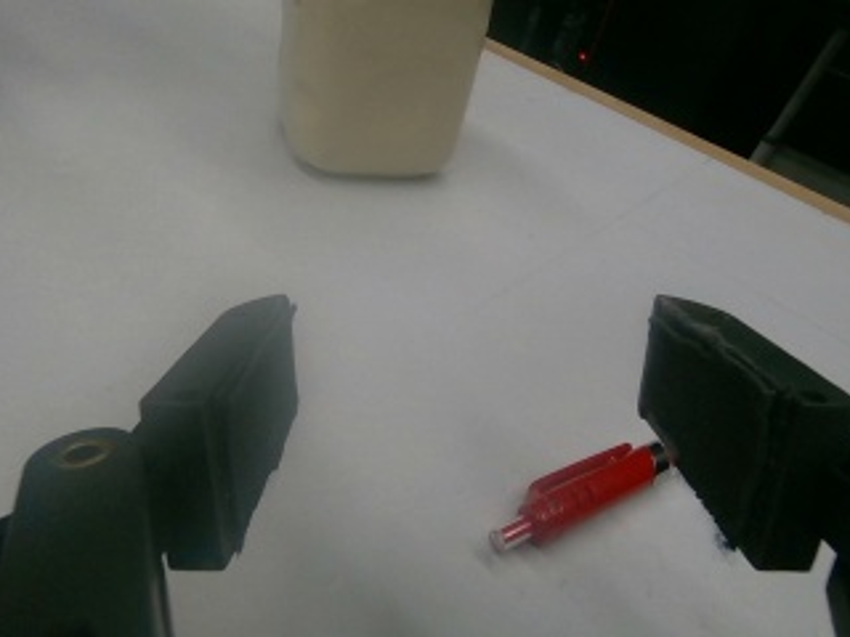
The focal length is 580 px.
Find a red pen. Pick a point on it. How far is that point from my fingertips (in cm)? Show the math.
Where the fingertips would meet: at (469, 351), depth ≈ 11.2 cm
Red pen: at (598, 481), depth ≈ 15.8 cm
Ahead = object depth − fingertip depth = 15.8 − 11.2 = 4.6 cm
Right of the fingertips ≈ 3.9 cm
Down from the fingertips ≈ 3.8 cm
Total distance = √(ahead² + right² + down²) = √(4.6² + 3.9² + 3.8²) = 7.1 cm
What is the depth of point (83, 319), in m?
0.177
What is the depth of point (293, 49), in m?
0.241
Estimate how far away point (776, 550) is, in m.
0.075
